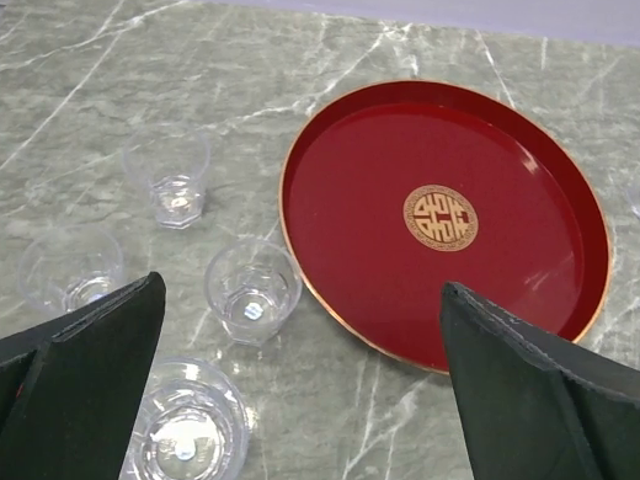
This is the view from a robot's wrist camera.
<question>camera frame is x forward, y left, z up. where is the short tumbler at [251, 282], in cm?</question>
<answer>(39.4, 5.5, -4.0)</answer>
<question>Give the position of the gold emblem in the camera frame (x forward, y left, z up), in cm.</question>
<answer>(44.6, -11.1, 1.5)</answer>
